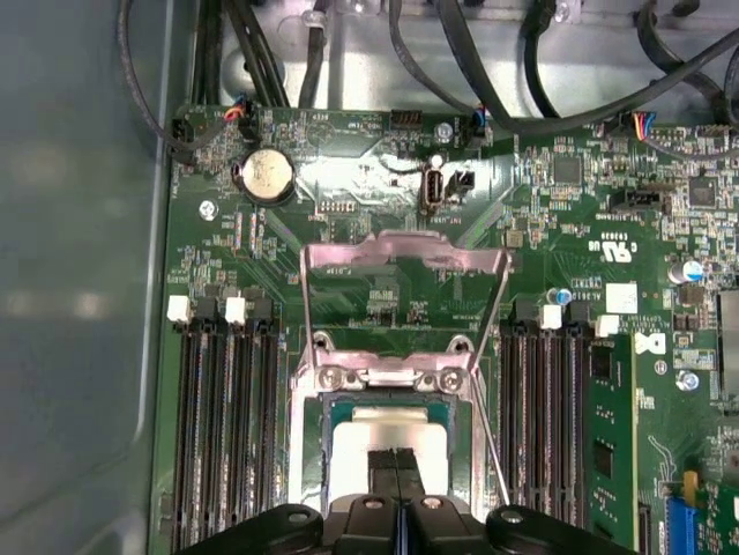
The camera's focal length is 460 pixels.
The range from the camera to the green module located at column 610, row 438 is 6 in.
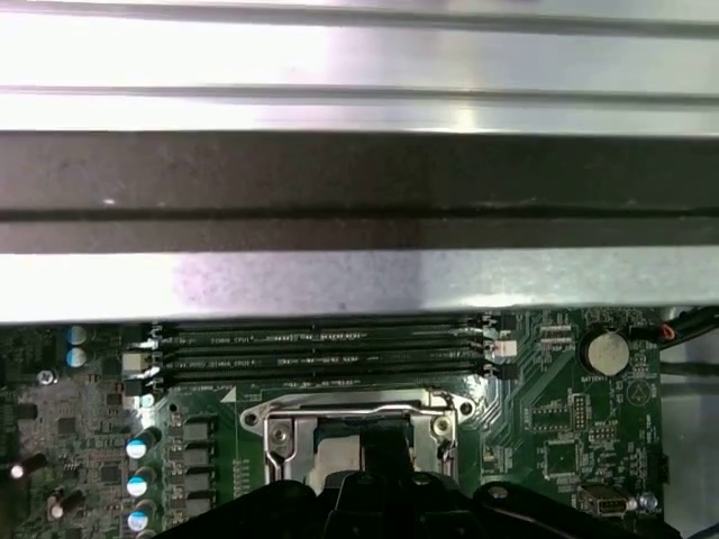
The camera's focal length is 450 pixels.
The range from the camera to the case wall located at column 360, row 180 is 2 in.
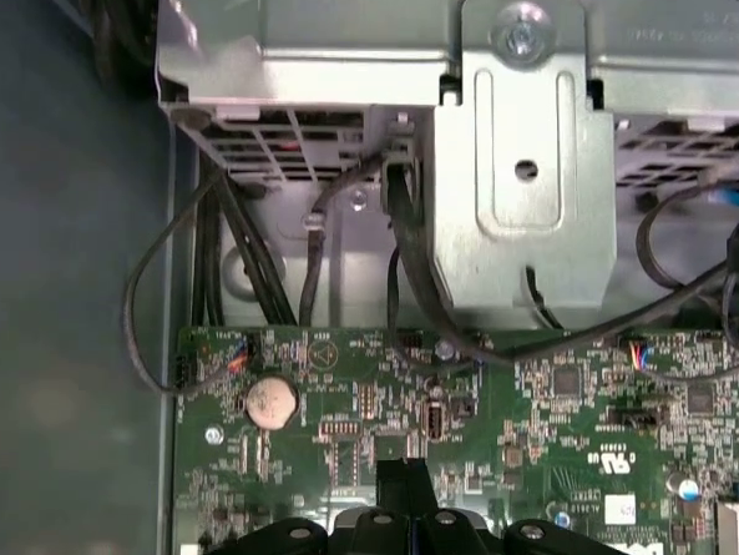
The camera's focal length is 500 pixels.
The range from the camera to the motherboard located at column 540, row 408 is 8 in.
